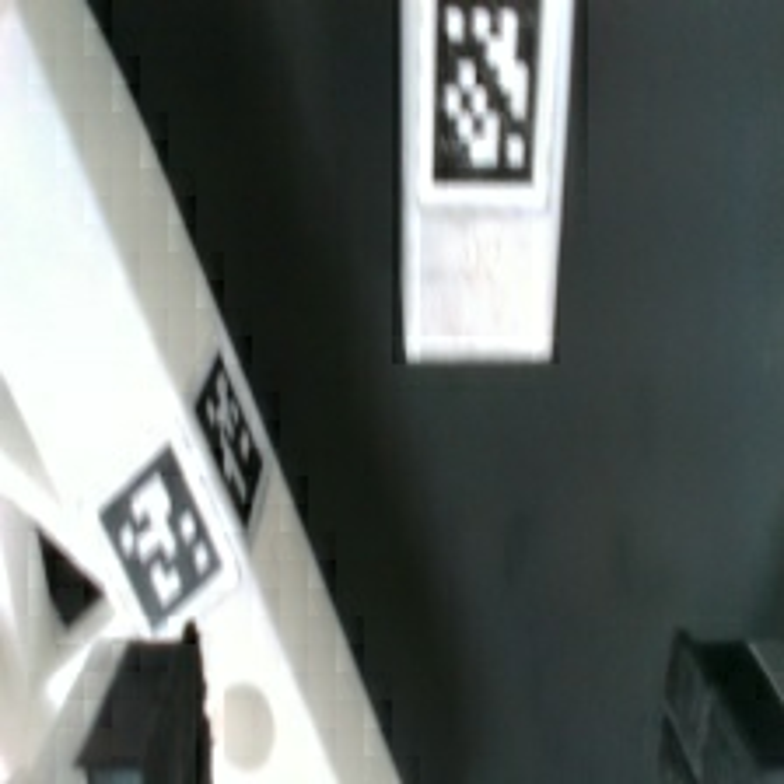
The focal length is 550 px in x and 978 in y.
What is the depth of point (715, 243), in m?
0.143
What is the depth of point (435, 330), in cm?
11.3
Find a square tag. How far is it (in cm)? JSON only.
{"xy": [159, 537], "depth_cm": 12.1}
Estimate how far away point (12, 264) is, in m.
0.107
